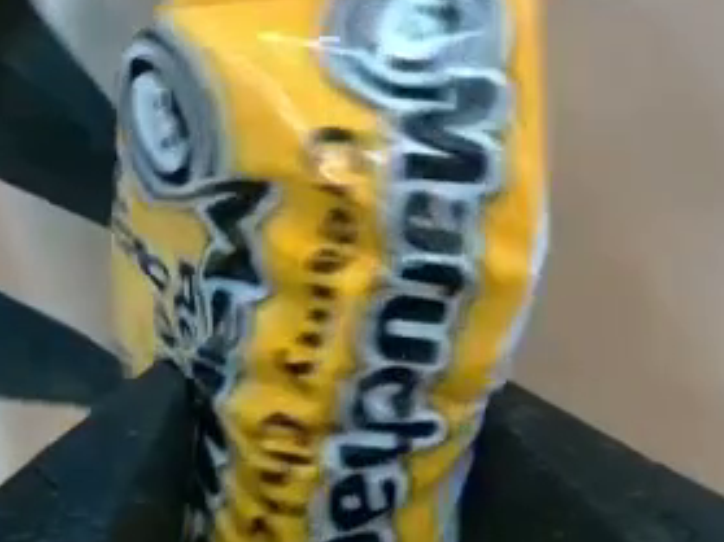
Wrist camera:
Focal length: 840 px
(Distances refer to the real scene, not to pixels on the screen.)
Going straight from the spot at (629, 198) to the spot at (437, 99) covers 2.5 inches.
From the look of it, the spot at (437, 99) is 3.0 inches from the camera.
The nearer to the camera, of the spot at (76, 175) and the spot at (294, 40), is the spot at (294, 40).
The camera is separated from the spot at (585, 475) by 3.0 inches.
Between the spot at (629, 198) and the spot at (432, 294), the greater distance from the camera belongs to the spot at (629, 198).
The camera is separated from the spot at (603, 76) by 5.2 inches.
